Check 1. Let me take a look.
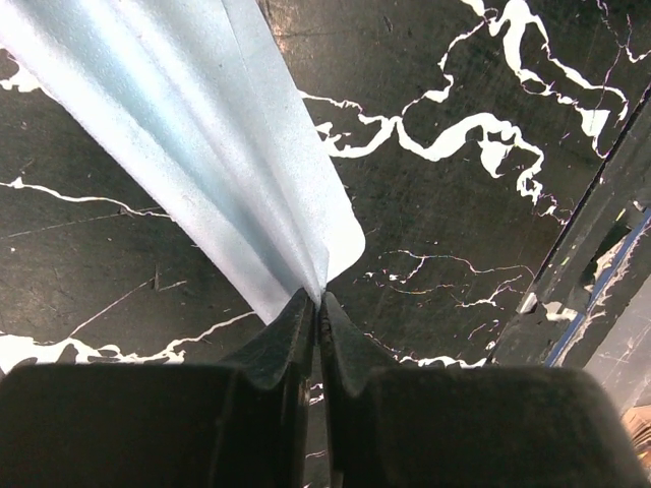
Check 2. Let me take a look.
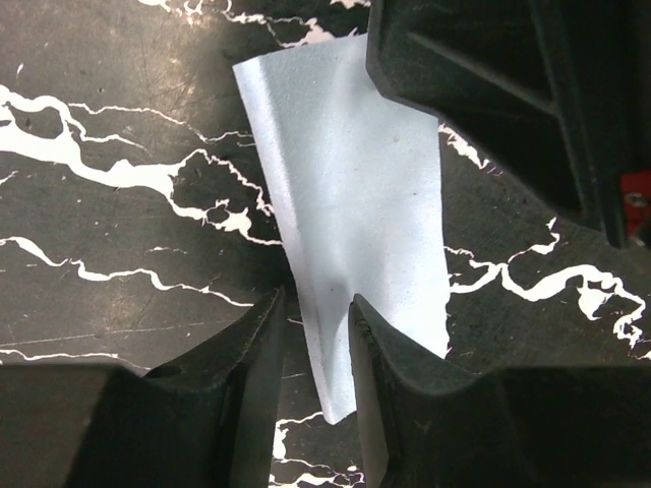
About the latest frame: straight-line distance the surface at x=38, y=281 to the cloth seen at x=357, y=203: 11.4 cm
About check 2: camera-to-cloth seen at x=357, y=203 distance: 14.3 cm
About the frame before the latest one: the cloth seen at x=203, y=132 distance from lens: 12.0 cm
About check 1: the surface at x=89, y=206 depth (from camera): 11.8 cm
